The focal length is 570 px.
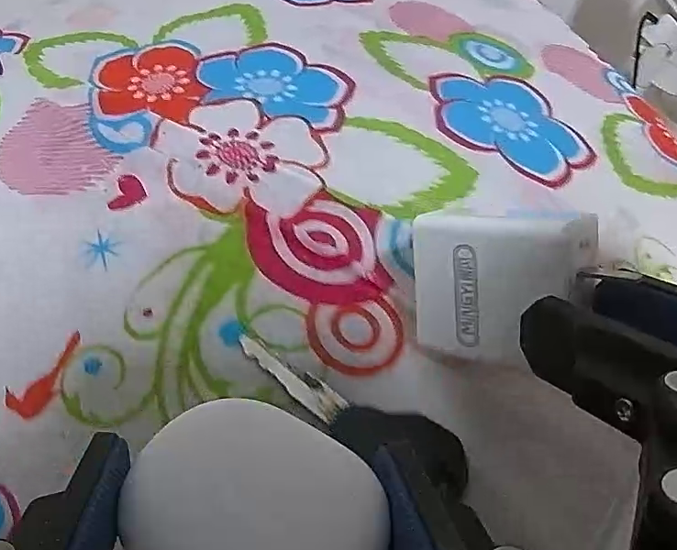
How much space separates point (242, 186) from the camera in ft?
0.65

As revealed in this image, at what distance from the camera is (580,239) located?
0.13 meters

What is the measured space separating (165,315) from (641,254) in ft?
0.60

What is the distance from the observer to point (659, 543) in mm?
55

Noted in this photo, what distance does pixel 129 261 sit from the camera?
171 mm

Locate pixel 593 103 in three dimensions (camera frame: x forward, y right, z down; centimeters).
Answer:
(28.1, 14.4, -9.5)

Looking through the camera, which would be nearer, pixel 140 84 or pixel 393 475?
pixel 393 475

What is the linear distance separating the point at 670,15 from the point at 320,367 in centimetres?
64.0

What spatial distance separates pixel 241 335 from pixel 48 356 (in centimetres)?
5.7

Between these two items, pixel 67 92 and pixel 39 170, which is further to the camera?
pixel 67 92

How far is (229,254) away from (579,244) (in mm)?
106

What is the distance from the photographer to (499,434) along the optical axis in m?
0.15

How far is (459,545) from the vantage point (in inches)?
3.13

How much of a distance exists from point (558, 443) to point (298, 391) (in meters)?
0.08

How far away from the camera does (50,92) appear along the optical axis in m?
0.23

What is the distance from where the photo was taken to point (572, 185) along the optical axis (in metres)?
0.23

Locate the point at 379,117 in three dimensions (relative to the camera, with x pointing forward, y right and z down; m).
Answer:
(0.236, 0.019, -0.067)

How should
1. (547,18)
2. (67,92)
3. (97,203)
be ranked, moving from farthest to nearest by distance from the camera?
(547,18) > (67,92) > (97,203)

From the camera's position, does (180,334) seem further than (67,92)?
No

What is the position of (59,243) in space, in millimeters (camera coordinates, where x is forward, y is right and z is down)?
(172, -92, -11)

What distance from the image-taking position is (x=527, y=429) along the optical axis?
15.4 cm

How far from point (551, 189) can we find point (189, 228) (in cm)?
14.7

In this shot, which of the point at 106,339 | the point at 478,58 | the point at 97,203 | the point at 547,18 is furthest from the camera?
the point at 547,18
